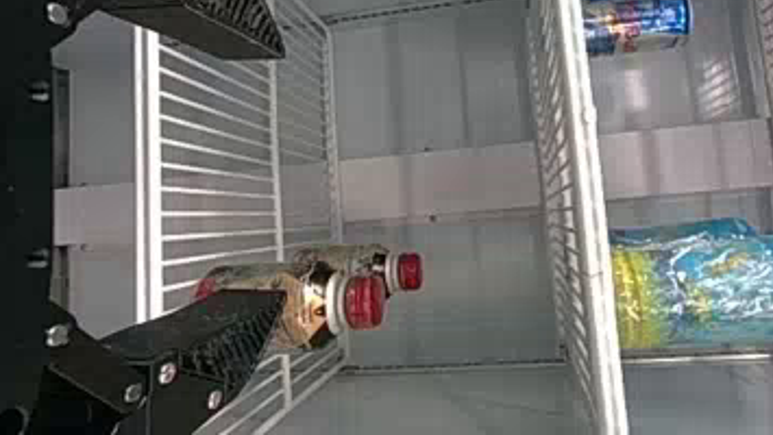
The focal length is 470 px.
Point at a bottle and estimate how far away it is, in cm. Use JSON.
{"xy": [334, 303], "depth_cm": 32.8}
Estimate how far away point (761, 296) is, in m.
0.278
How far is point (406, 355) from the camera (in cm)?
63.8
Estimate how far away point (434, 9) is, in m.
0.634
